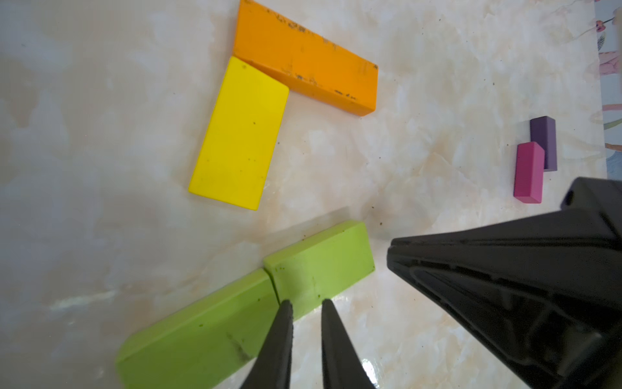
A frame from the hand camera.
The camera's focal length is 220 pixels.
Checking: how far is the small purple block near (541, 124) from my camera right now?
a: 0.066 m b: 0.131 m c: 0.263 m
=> c
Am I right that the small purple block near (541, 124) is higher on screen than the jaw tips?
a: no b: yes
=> b
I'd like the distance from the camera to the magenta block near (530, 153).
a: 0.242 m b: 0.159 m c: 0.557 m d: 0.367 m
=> a
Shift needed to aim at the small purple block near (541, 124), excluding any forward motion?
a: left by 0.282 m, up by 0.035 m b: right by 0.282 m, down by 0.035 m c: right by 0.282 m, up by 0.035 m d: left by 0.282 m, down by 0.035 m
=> c
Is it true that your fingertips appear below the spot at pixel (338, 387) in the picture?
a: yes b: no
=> b
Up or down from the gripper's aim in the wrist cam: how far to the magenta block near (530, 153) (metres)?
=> Up by 0.013 m.
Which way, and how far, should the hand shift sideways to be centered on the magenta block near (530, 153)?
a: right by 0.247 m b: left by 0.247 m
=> a
